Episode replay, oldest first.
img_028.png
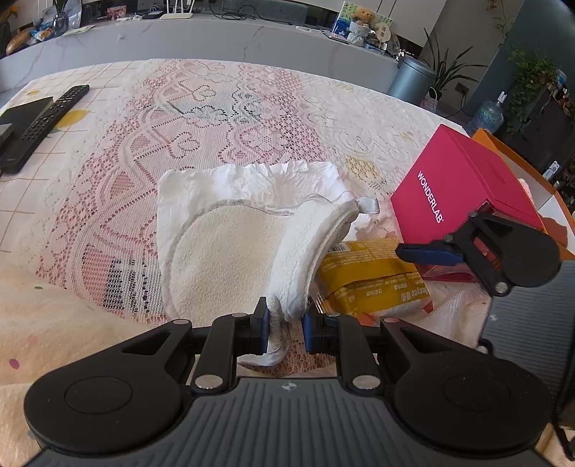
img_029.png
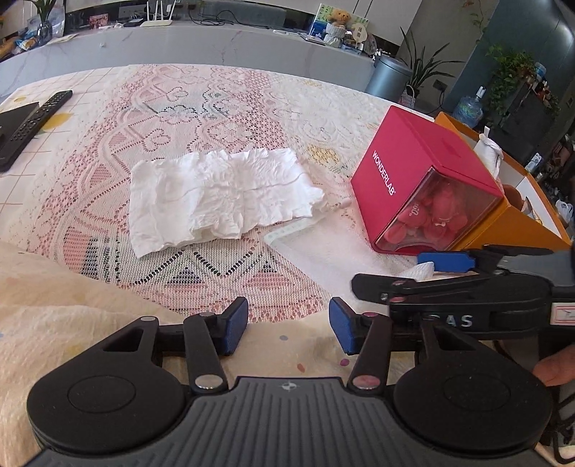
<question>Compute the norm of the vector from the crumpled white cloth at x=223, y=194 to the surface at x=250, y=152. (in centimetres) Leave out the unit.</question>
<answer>8.7</answer>
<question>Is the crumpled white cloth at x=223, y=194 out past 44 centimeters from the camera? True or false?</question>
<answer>False.</answer>
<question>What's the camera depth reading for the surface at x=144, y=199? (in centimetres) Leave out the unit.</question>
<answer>22.3</answer>
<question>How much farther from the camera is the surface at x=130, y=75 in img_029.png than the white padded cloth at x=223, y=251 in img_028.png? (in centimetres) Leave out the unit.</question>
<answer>19.1</answer>
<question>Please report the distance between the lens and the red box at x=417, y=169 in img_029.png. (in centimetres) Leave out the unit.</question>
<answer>21.4</answer>
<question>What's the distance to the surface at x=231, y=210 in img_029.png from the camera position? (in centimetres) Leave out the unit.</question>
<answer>23.8</answer>
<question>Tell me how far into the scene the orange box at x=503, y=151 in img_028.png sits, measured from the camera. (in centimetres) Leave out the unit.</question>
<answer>32.0</answer>
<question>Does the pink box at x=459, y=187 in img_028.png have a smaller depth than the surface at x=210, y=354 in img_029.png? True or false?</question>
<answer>False.</answer>
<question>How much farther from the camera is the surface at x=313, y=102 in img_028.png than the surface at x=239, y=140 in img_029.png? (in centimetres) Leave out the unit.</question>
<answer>8.7</answer>
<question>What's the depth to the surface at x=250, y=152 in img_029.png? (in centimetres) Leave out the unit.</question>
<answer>30.5</answer>
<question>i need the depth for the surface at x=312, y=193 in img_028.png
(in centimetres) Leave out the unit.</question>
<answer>27.5</answer>
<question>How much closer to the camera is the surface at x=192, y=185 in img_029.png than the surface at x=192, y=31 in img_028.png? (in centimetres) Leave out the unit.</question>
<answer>90.1</answer>
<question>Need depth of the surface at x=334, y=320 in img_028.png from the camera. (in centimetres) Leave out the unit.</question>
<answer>10.5</answer>
